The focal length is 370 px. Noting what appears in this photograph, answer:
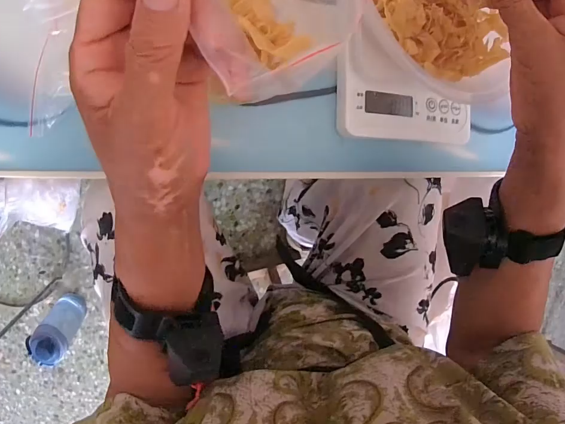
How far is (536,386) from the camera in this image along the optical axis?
0.671ft

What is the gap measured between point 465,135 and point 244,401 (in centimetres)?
29.2

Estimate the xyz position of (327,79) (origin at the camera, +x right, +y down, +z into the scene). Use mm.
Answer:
(36, -104, 277)

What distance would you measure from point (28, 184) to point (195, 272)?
492mm

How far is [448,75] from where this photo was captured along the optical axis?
24.1 cm

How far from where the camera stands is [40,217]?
0.591m

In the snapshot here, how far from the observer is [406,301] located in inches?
16.62

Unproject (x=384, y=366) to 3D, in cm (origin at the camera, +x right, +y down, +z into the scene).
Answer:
(8.0, 12.3, 26.5)

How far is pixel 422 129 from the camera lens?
296 millimetres

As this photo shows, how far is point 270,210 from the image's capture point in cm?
83.0

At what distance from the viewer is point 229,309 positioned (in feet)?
1.113

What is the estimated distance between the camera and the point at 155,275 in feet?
0.670

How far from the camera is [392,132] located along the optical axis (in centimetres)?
28.9

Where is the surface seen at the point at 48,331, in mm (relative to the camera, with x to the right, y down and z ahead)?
(-415, 233, 548)
